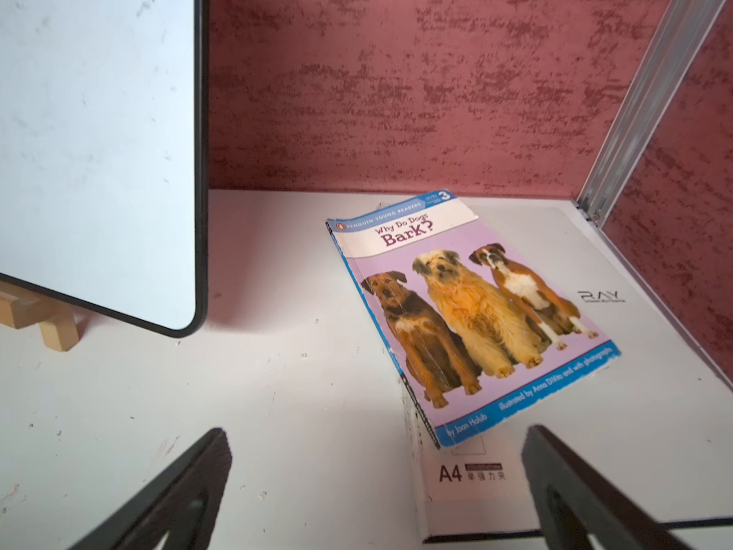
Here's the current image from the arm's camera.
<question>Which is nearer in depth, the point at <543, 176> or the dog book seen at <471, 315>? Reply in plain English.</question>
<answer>The dog book seen at <471, 315> is nearer.</answer>
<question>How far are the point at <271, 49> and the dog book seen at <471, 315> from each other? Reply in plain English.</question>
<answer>It's about 0.362 m.</answer>
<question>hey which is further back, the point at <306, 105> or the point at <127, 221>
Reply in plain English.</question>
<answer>The point at <306, 105>, by depth.</answer>
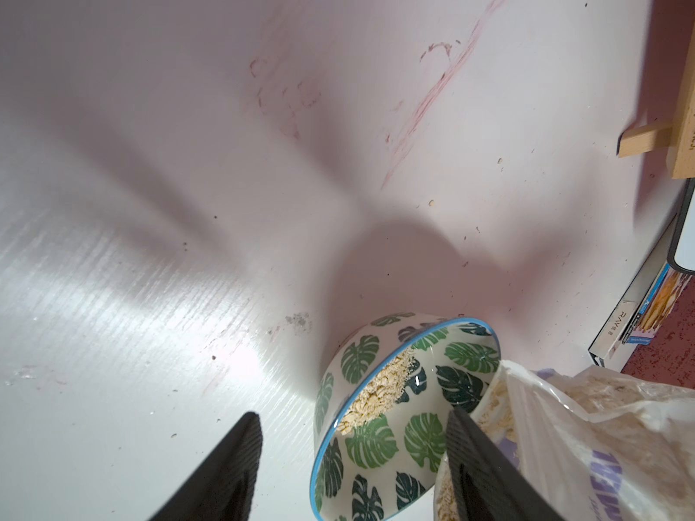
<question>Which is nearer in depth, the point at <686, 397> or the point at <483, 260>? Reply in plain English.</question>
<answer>The point at <686, 397> is nearer.</answer>
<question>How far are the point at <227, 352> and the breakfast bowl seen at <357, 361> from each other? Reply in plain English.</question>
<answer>It's about 0.063 m.</answer>
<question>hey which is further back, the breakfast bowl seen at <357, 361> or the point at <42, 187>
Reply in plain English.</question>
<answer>The breakfast bowl seen at <357, 361>, by depth.</answer>
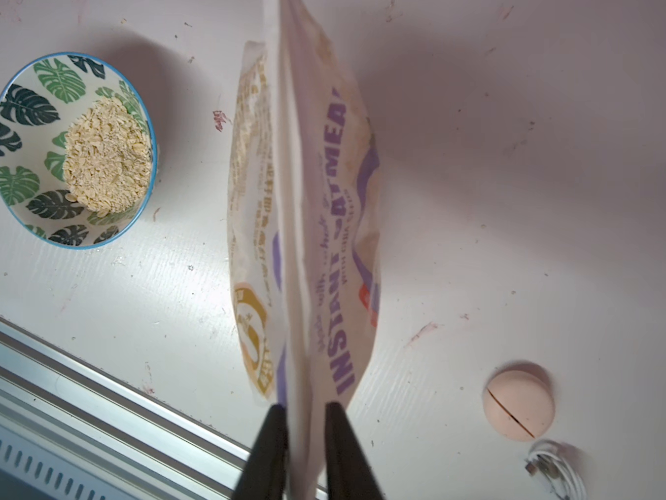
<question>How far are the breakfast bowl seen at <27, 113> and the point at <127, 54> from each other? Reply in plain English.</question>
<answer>It's about 0.085 m.</answer>
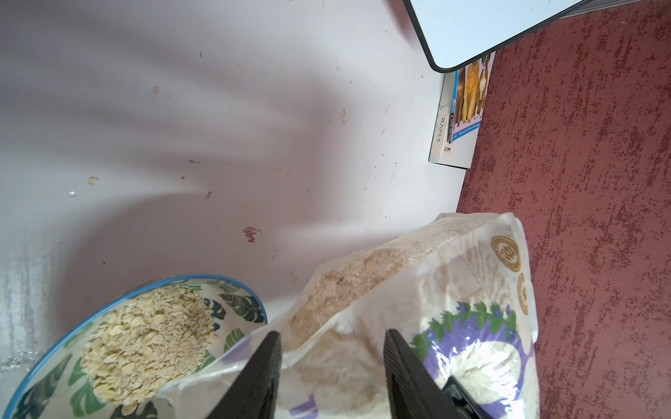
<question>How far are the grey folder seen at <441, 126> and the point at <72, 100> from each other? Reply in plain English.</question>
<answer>It's about 0.445 m.</answer>
